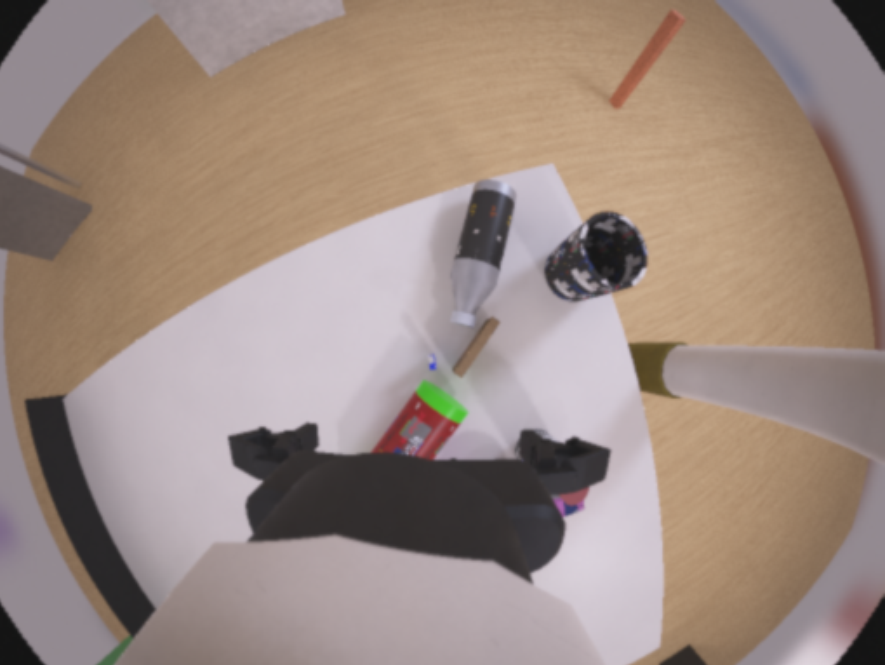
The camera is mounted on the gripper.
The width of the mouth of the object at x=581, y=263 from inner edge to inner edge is 7.7 centimeters.
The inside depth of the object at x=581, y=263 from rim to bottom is 12.4 centimeters.
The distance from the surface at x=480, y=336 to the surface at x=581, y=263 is 13.9 centimeters.
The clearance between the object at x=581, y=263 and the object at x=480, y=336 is 9.4 centimeters.
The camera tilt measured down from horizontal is 88°.
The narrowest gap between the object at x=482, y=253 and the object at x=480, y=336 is 0.9 centimeters.
